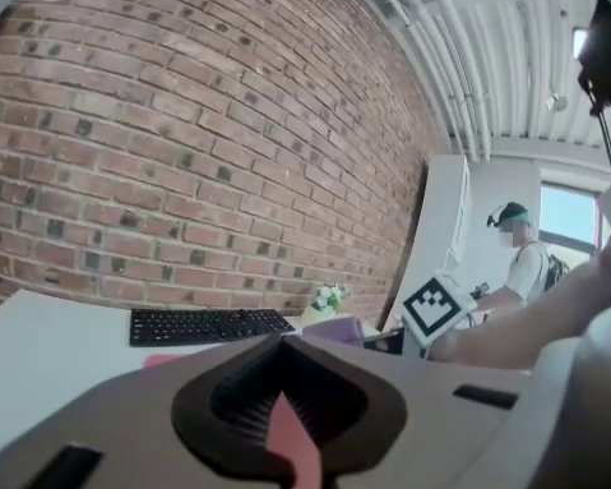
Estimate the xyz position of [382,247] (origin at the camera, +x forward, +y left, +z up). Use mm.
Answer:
(1123, -456, -15)

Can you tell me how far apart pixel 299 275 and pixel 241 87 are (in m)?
0.64

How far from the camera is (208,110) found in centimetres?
38.9

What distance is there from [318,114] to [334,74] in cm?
22.7

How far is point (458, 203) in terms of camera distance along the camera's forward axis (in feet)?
3.71

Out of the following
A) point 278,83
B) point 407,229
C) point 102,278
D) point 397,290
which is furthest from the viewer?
point 397,290

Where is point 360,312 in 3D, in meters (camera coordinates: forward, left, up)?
(1.132, -0.338, -0.410)

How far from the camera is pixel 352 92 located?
2.329ft

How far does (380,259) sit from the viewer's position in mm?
1153

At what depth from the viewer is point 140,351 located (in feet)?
0.85

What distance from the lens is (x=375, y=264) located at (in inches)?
43.96

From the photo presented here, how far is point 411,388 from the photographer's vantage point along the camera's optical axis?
0.05 metres

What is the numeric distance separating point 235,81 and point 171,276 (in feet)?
1.83

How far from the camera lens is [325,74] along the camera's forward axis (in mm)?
600

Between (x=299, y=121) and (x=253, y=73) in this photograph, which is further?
(x=299, y=121)

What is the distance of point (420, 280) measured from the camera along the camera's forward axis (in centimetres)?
123.0

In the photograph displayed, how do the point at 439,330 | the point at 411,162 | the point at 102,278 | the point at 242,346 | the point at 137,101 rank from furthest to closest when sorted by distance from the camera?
the point at 411,162 > the point at 102,278 > the point at 137,101 > the point at 439,330 > the point at 242,346

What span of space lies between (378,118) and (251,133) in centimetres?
72.9

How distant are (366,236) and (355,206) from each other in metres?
0.20

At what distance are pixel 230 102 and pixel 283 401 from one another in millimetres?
698

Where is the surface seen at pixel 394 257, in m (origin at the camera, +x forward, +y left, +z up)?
(1.294, -0.620, -0.088)

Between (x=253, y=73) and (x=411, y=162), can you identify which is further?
(x=411, y=162)

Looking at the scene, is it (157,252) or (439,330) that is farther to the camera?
(157,252)
